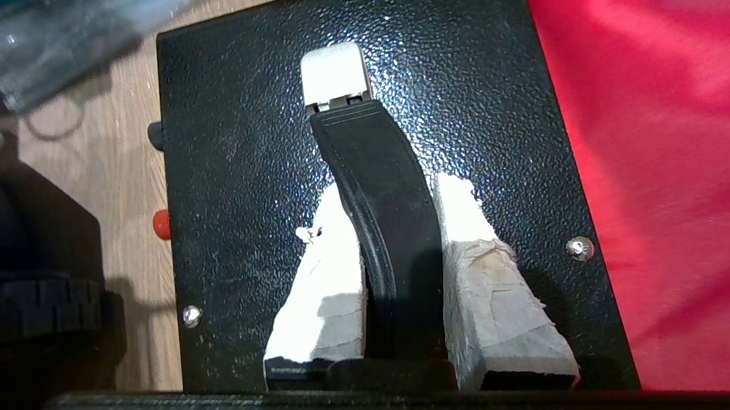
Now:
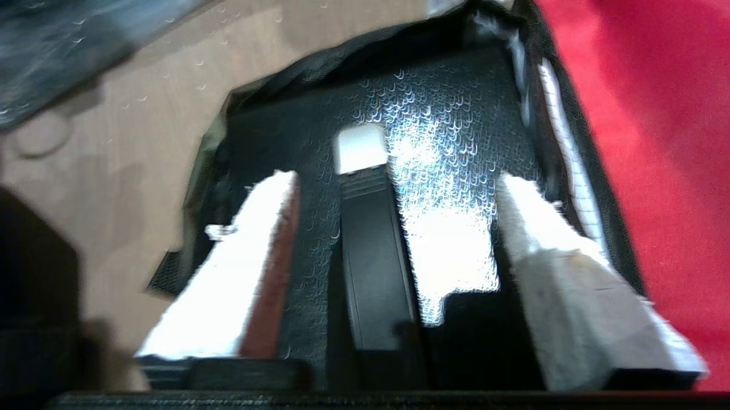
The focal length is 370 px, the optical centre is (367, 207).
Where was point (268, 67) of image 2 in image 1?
hidden
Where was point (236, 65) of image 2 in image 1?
hidden
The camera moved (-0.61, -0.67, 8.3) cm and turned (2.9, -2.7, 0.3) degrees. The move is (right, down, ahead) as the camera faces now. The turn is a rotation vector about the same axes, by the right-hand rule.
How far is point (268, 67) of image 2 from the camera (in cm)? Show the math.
Same point in image 1: hidden, so can't triangulate
Depth by eye: about 42.1 cm
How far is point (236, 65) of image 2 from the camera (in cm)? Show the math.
Same point in image 1: hidden, so can't triangulate
Depth by eye: about 43.3 cm
